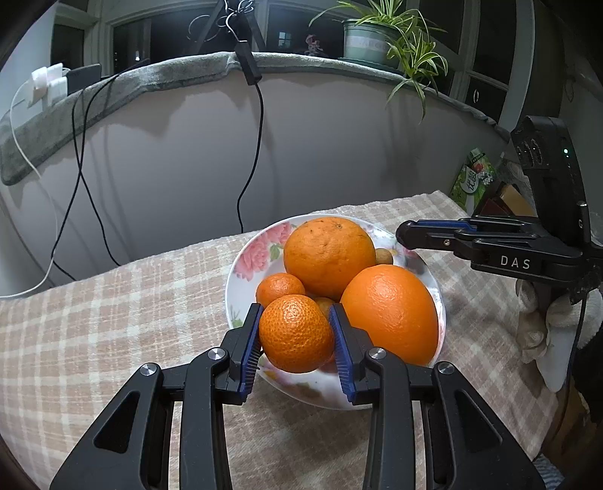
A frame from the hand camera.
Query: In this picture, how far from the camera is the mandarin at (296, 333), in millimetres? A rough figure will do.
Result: About 94 mm.
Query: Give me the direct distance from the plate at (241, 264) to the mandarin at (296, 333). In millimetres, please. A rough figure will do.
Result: It comes to 96 mm.
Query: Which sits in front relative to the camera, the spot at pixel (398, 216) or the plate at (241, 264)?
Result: Going with the plate at (241, 264).
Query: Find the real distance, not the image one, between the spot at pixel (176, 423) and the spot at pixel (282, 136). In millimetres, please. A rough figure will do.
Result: They're about 380 mm apart.
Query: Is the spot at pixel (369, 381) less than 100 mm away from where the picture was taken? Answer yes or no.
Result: Yes
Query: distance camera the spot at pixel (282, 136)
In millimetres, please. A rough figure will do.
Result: The depth is 332 mm.
